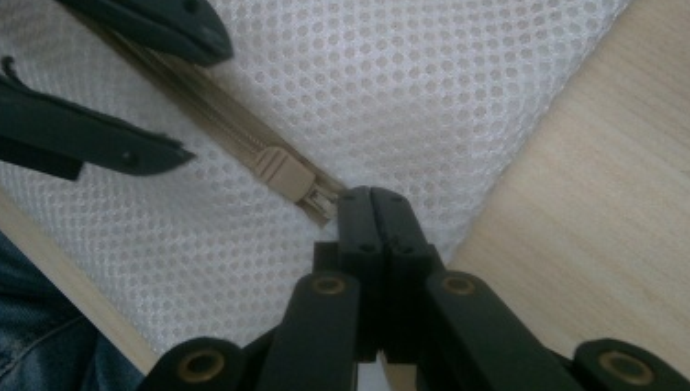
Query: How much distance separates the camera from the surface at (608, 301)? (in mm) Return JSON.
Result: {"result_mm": 104}
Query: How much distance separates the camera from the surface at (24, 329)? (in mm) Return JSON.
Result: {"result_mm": 199}
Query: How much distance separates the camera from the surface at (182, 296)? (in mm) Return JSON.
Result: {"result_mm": 114}
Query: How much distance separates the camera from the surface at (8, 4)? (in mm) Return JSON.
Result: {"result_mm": 125}
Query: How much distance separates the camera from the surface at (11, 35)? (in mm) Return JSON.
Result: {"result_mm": 126}
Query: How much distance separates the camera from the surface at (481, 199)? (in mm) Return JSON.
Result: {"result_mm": 103}
